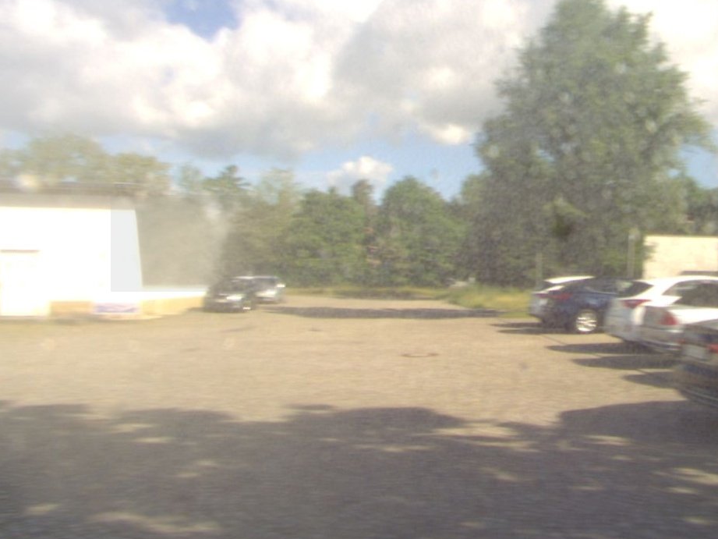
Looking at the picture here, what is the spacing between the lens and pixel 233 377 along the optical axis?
42.3ft

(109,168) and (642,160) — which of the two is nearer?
(642,160)

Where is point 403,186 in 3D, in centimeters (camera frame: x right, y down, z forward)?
(463, -801, 7730)

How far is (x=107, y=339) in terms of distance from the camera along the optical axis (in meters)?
19.5

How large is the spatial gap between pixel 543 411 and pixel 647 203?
18.5 meters

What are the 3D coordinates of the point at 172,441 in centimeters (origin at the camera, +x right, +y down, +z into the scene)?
(-185, 169, 825)

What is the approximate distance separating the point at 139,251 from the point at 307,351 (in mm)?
13509

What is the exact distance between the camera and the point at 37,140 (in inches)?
2944

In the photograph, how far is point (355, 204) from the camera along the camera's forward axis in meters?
79.0

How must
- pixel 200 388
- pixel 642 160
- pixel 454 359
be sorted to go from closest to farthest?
1. pixel 200 388
2. pixel 454 359
3. pixel 642 160

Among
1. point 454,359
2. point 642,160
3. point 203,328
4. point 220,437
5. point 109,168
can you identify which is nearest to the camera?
point 220,437

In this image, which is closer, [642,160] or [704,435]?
[704,435]

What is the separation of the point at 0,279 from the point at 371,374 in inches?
723

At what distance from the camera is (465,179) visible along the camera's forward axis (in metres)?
77.8

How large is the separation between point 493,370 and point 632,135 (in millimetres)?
14463

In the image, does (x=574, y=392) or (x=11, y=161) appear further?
(x=11, y=161)

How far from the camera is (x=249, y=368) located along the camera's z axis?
13.9 metres

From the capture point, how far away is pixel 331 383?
11.8 metres

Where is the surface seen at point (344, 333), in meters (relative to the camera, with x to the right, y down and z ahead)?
(-0.33, 1.66, 20.93)

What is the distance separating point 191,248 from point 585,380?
27.1m

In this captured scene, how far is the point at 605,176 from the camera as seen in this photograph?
97.1 feet

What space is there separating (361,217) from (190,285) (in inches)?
1779

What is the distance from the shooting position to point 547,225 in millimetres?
25119
